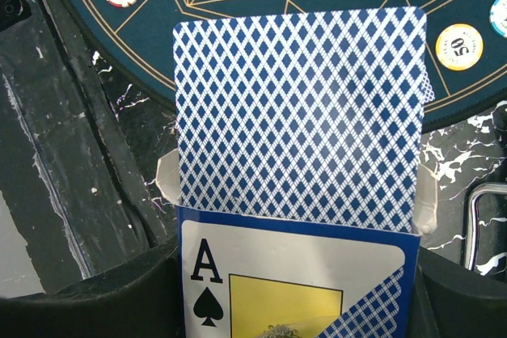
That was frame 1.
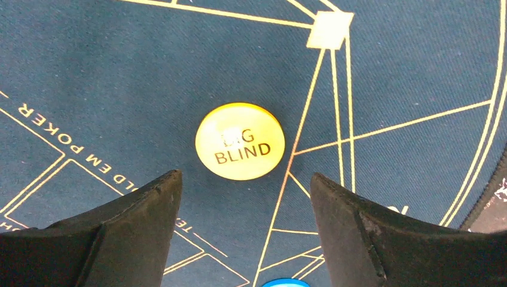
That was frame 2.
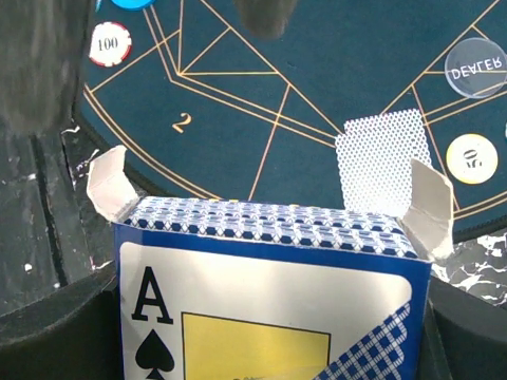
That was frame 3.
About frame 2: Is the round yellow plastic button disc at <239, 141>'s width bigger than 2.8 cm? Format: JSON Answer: {"estimate": true}
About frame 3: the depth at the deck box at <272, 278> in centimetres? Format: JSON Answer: {"estimate_cm": 8.7}
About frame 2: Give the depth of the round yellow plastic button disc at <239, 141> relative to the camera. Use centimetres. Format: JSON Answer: {"estimate_cm": 14.6}
